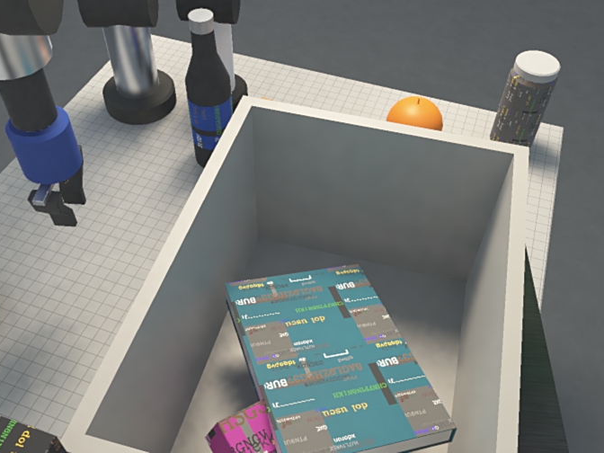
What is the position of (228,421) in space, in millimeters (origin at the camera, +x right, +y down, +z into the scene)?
(-62, 165, 531)

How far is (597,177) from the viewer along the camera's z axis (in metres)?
1.836

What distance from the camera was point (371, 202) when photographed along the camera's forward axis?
0.728m

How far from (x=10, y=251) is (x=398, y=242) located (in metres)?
0.497

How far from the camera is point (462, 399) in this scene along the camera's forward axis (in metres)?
0.622

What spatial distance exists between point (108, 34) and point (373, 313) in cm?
55.7

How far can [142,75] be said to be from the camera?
0.942 m

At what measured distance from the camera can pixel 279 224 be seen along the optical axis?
2.622 ft

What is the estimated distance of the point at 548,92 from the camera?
2.849 feet

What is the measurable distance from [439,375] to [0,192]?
638 mm

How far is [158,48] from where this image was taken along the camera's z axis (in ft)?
3.679

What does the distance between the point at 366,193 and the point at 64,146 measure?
12.85 inches

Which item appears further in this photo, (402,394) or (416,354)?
(416,354)

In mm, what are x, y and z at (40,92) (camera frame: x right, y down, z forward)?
(-224, -115, 539)

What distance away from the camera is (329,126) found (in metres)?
0.661

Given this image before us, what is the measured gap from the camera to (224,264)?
2.274 feet

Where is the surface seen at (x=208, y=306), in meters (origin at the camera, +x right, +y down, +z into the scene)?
(-0.099, 0.084, 0.667)

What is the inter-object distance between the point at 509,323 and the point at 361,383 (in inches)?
5.87

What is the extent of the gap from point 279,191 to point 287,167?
43 mm
